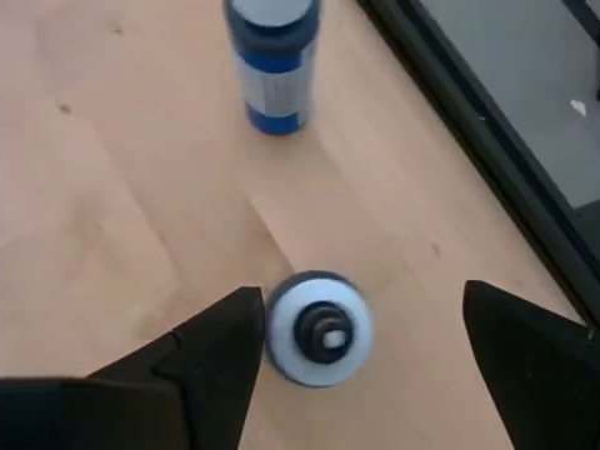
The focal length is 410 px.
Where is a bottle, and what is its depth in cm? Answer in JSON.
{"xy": [273, 25], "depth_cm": 13.2}
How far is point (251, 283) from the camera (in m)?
0.191
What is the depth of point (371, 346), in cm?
19.1
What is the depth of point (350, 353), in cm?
9.4
